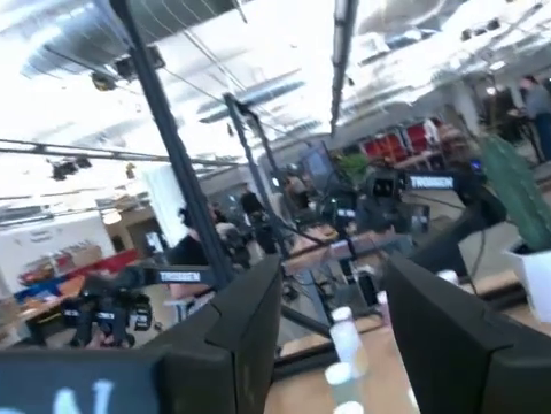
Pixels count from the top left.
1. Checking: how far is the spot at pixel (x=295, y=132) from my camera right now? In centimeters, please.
465.8
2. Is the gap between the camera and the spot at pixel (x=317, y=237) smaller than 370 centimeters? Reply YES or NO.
YES
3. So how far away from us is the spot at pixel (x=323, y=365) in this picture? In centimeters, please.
77.8
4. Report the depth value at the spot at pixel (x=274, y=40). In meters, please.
3.752
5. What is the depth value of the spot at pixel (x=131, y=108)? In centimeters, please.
368.9
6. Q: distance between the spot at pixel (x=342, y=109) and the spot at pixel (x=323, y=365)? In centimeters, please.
414.5
